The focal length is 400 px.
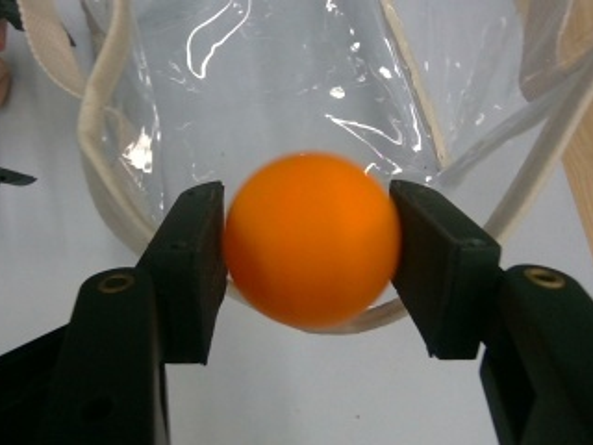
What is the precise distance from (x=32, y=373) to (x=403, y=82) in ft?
1.074

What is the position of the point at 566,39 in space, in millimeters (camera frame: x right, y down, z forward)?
(222, -150, 341)

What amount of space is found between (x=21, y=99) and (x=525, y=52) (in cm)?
42.0

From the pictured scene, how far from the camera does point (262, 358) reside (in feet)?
1.000

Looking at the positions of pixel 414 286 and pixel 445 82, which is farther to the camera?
pixel 445 82

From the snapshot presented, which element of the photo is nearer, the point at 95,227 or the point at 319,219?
the point at 319,219

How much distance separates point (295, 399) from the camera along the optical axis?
30.1cm

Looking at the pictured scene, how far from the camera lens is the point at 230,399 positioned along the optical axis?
0.986 feet

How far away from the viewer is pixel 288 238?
85 millimetres

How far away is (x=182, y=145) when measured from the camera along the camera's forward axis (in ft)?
1.067

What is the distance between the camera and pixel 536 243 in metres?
0.316

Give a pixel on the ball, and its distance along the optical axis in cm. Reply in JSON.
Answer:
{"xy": [312, 240], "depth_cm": 8.5}

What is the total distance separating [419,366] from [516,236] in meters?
0.124

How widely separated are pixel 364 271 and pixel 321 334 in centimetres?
23.3

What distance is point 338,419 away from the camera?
300 mm

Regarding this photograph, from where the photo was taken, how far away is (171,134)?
326 millimetres

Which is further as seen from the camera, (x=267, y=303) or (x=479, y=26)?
(x=479, y=26)

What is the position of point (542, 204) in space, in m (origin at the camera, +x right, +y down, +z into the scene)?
(0.190, -0.014, 0.320)
